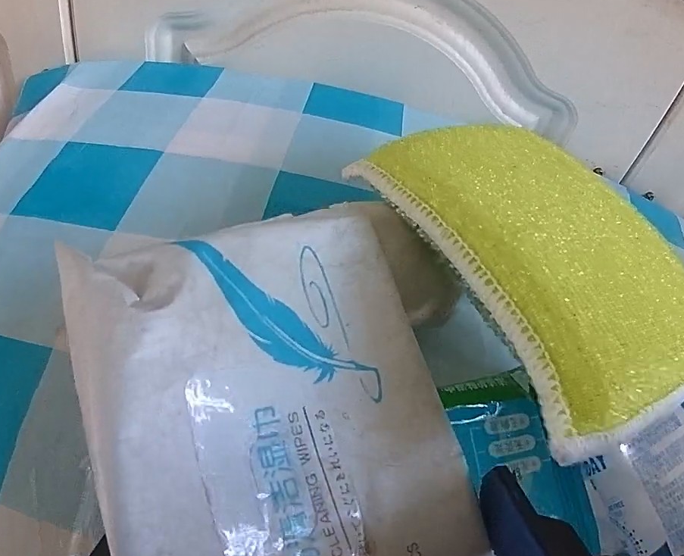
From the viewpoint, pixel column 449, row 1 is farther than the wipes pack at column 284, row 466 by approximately 142 millimeters.
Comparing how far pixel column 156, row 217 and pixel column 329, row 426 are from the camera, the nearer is pixel column 329, row 426.
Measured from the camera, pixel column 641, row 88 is 242 millimeters away.
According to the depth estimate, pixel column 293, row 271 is 112 millimeters from the camera.
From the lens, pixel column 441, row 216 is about 126 millimeters away.
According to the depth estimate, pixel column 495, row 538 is 90 millimeters from the camera.
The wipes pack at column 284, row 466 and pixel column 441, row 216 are 78 millimeters apart.
